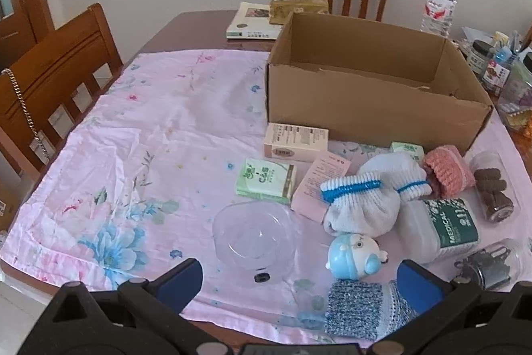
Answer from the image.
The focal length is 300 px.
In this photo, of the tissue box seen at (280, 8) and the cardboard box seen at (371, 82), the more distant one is the tissue box.
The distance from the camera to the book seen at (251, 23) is 61.1 centimetres.
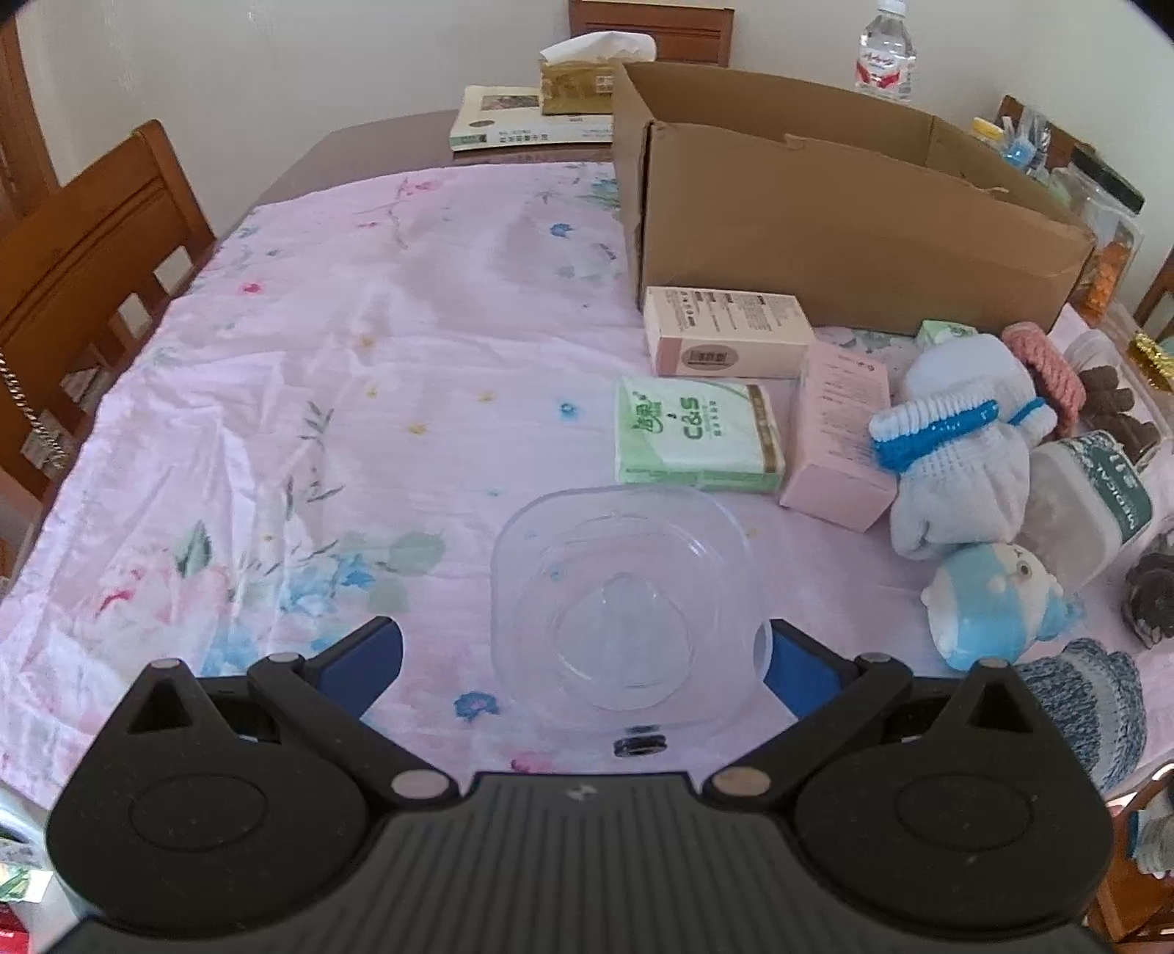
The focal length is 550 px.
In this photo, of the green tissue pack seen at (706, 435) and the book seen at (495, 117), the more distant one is the book.
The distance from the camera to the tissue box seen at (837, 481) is 18.3 centimetres.
